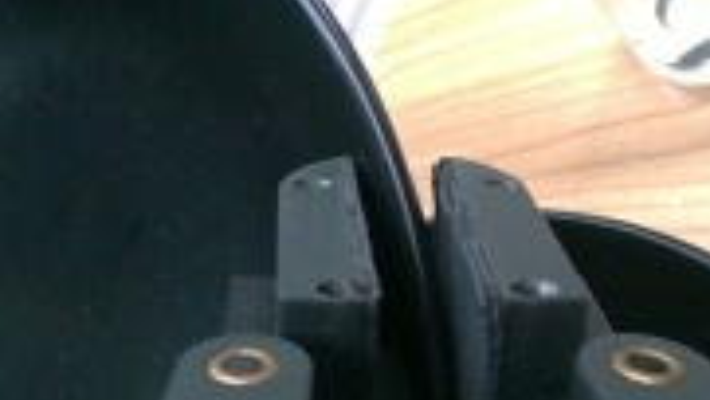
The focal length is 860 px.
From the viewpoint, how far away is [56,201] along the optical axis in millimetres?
182

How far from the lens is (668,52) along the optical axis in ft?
0.764

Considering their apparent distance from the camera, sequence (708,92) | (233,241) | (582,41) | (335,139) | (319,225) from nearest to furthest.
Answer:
(319,225) → (335,139) → (233,241) → (708,92) → (582,41)

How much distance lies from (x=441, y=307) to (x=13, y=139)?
0.138 m

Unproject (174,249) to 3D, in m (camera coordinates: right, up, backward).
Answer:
(-0.034, -0.009, -0.157)

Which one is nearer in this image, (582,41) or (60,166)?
(60,166)

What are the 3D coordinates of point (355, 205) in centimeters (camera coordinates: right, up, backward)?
(0.0, -0.1, -9.1)

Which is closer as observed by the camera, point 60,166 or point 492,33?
point 60,166

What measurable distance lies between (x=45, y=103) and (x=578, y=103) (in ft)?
0.519

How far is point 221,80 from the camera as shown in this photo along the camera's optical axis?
152 millimetres

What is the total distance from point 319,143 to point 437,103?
0.636 ft

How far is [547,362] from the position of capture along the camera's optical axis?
2.91 inches

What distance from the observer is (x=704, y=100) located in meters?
0.235

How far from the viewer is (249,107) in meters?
0.143

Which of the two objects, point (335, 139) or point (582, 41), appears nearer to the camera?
point (335, 139)

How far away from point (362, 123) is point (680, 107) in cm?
16.4

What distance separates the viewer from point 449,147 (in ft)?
0.950

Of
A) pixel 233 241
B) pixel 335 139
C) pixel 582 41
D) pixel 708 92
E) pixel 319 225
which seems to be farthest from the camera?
pixel 582 41

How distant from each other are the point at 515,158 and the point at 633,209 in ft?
0.161

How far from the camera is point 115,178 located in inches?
6.79

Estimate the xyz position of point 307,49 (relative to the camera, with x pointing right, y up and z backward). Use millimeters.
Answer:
(-7, 21, -120)

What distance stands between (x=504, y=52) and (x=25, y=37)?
17.1 cm

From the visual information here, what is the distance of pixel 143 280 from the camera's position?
0.161 m
